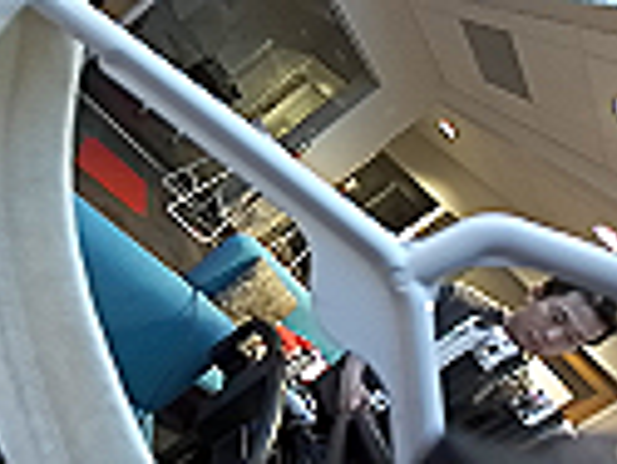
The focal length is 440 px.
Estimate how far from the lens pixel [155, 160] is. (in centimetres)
381
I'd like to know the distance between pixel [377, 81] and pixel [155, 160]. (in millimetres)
2072
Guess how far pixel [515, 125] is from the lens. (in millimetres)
3505
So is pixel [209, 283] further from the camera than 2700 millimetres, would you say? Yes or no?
no
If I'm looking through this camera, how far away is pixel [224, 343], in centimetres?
112
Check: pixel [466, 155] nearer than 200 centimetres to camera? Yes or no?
no
